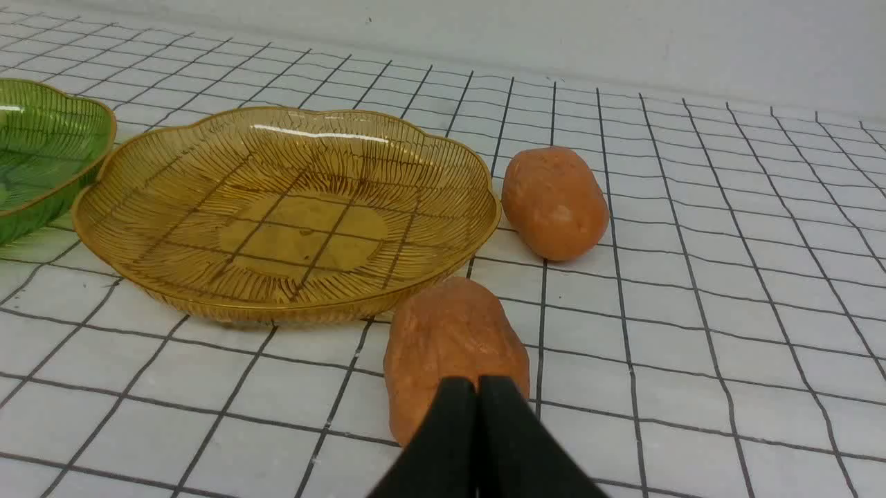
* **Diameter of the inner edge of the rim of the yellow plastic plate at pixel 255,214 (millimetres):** 235 mm
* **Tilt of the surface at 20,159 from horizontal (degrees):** 9 degrees
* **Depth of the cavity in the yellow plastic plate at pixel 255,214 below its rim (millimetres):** 35 mm
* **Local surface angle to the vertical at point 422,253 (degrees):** 82 degrees
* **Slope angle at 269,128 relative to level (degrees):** 57 degrees
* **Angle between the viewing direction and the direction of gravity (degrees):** 57 degrees
